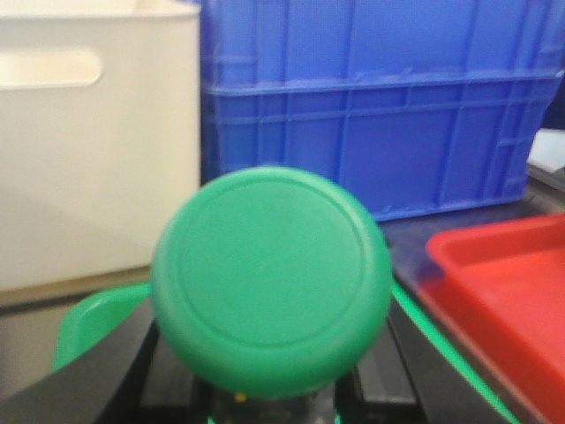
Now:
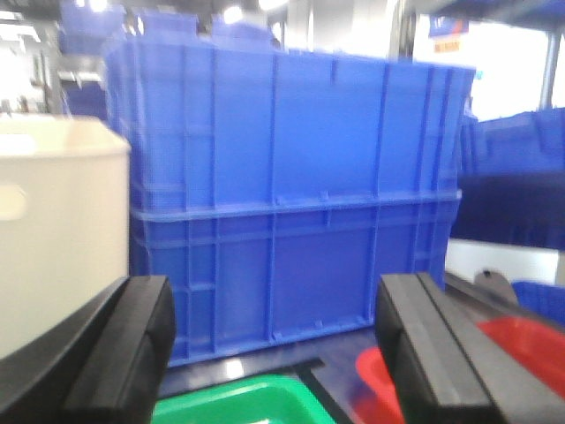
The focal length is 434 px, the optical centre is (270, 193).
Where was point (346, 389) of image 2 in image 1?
[413, 268]
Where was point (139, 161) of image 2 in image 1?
[211, 30]
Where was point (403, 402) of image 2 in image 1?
on the gripper
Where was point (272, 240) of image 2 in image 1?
[345, 120]
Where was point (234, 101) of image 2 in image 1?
out of view
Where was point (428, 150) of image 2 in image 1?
[532, 19]
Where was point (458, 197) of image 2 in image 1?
[559, 75]
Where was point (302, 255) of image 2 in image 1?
[376, 138]
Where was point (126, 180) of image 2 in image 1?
[196, 49]
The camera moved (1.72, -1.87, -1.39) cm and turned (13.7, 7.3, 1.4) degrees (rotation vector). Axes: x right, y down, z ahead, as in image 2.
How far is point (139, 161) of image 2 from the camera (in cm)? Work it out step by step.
Same point in image 1: (211, 30)
Lens distortion: small
With the camera's turn undone = (211, 30) rotated by (-13.7, -7.3, -1.4) degrees = (156, 140)
Disparity in y = 140 − 161 = -21 px
Pixels from centre = 140 − 193 = -53 px
Depth = (focal length × move down − pixels from centre × move ahead) ÷ disparity = (434 × (-1.87) − (-53) × (-1.39)) ÷ (-21) = (-811.58 − 73.67) ÷ (-21) = -885.25 ÷ (-21) = 42.2 cm
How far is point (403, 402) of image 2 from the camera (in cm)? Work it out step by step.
Same point in image 1: it moves with the camera, so can't triangulate
Depth ≈ 8.9 cm
